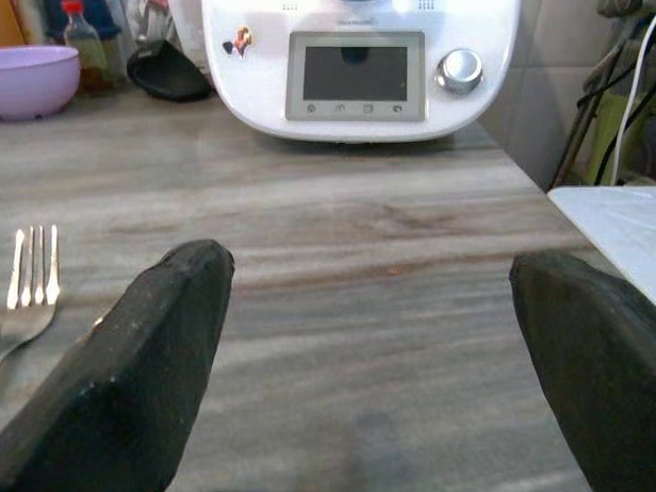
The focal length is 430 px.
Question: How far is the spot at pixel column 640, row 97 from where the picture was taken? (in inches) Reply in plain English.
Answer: The depth is 19.1 inches.

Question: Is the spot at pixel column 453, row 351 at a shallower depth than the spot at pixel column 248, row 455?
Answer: no

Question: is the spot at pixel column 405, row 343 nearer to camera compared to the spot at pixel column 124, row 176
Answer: yes

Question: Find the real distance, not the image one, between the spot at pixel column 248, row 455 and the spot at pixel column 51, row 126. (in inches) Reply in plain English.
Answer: About 18.0 inches.

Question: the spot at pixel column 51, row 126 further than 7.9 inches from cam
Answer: yes

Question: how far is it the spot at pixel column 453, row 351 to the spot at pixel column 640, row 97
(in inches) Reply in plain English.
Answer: I get 18.8 inches.

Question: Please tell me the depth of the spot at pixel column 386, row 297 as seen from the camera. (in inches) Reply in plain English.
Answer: That's 8.7 inches.

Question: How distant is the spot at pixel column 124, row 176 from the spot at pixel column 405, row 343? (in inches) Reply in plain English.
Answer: Somewhere around 10.9 inches.

